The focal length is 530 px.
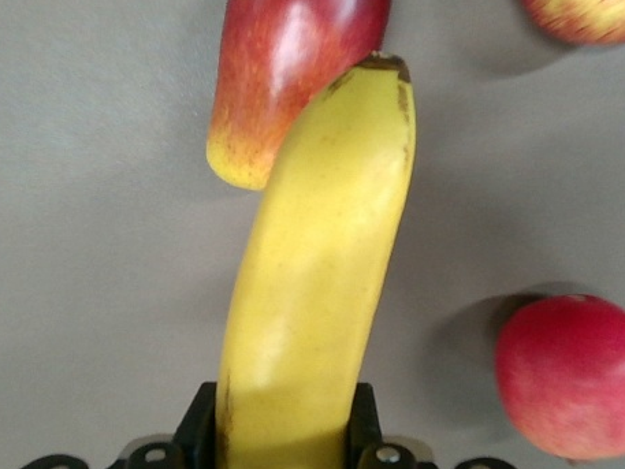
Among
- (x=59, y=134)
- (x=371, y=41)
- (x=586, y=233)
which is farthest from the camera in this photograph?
(x=586, y=233)

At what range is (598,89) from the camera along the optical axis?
26.5 cm

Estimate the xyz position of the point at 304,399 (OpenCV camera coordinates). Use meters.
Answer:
(-0.002, 0.038, 0.122)

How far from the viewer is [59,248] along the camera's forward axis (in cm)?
27.6

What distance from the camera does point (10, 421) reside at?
29.9 centimetres

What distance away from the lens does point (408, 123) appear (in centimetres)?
12.7

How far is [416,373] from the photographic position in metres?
0.30

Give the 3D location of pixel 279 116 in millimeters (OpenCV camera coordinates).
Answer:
(-13, -47, 212)

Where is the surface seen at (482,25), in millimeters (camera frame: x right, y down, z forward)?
(83, -102, 256)

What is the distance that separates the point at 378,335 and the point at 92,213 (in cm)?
16.5

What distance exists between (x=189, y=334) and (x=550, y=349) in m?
0.18

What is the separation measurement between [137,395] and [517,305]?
0.22m

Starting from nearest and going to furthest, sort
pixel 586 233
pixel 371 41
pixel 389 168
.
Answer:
pixel 389 168
pixel 371 41
pixel 586 233

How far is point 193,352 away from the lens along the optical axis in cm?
29.2

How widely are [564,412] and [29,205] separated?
0.28 m

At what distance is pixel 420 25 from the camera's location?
0.26m

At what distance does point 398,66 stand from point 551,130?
0.555ft

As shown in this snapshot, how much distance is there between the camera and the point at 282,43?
0.658ft

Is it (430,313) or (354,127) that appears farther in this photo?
(430,313)

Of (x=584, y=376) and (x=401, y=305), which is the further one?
(x=401, y=305)

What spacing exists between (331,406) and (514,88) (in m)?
0.20

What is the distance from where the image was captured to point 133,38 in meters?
0.25

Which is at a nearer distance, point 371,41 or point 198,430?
point 198,430
